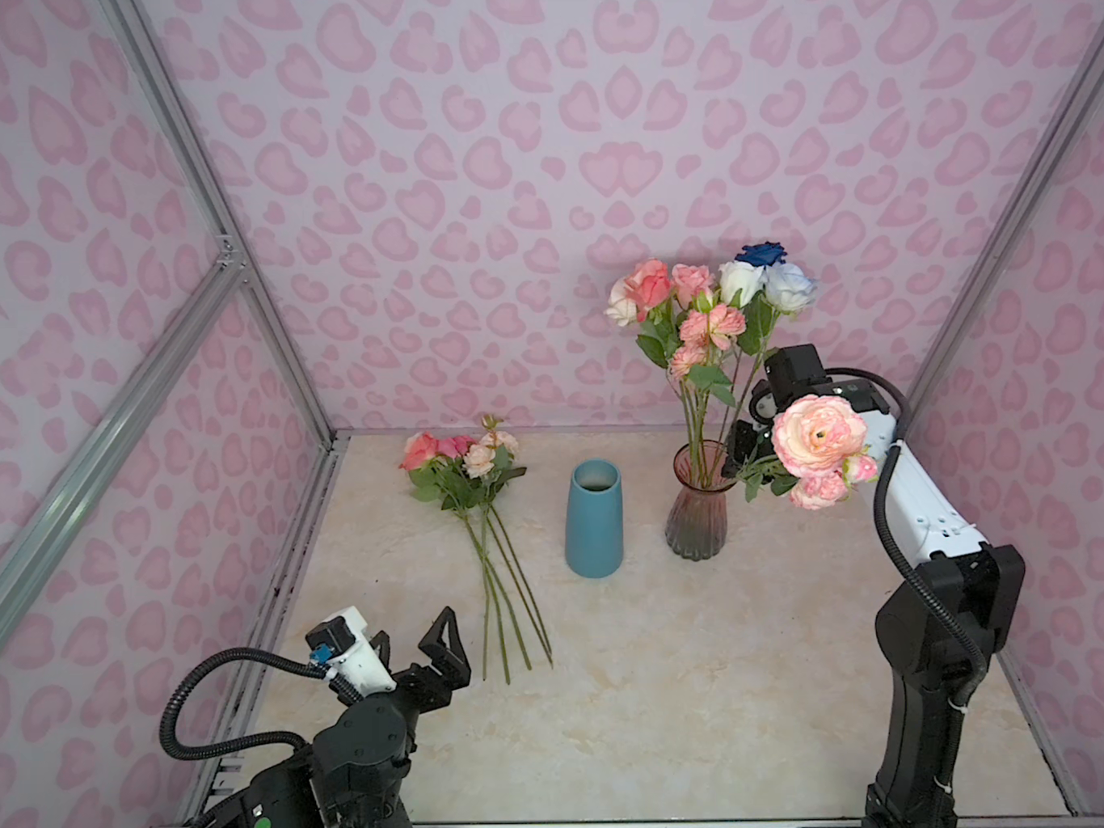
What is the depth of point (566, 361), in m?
1.147
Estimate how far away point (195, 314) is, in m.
0.836
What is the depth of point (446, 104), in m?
0.828
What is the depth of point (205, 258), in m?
0.903
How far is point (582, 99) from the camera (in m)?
0.824
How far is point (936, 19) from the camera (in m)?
0.755
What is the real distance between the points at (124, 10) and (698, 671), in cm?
112.0
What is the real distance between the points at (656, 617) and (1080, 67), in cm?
93.5
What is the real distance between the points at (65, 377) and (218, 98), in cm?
42.9
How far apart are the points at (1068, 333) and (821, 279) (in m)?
0.354
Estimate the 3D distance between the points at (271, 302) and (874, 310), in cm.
104.1
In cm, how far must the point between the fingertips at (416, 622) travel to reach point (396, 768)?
20.7
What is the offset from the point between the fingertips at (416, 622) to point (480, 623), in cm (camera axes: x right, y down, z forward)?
3.2, 5.9, 24.8
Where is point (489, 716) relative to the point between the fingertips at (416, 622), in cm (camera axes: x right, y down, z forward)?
5.6, 17.8, 17.8
